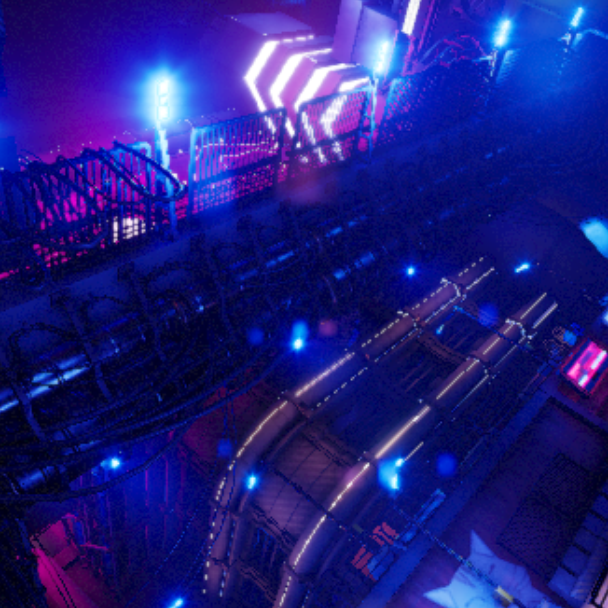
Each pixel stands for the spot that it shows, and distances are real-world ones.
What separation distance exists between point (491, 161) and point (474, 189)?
190cm

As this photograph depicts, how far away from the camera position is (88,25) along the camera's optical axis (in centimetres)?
6247

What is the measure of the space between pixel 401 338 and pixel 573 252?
12.9 m

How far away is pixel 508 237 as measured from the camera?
3859 cm

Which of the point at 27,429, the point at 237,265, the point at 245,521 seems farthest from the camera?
the point at 245,521

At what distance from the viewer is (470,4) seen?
130ft

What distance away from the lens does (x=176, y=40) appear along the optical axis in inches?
2417

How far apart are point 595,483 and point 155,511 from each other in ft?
74.2

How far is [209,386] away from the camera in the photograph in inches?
509

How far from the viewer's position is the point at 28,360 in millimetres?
11707

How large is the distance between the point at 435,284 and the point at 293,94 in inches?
733

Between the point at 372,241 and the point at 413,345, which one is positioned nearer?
the point at 372,241

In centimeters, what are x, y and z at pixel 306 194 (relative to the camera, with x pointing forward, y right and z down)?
(1688, 14, -282)

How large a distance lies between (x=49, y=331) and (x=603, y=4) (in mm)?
32475

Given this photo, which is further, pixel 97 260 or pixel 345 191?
pixel 345 191

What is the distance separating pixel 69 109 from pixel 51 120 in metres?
2.66

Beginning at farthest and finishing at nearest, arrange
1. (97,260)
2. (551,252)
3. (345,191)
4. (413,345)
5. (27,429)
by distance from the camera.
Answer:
(551,252) → (413,345) → (345,191) → (97,260) → (27,429)

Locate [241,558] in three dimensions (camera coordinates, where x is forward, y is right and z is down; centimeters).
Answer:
(2916, -315, 1311)

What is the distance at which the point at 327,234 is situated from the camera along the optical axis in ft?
57.1

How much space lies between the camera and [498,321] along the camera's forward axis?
3577 cm

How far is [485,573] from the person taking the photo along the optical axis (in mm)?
15985

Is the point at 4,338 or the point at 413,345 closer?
the point at 4,338

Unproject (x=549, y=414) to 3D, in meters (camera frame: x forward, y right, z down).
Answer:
(21.73, 9.34, 4.27)
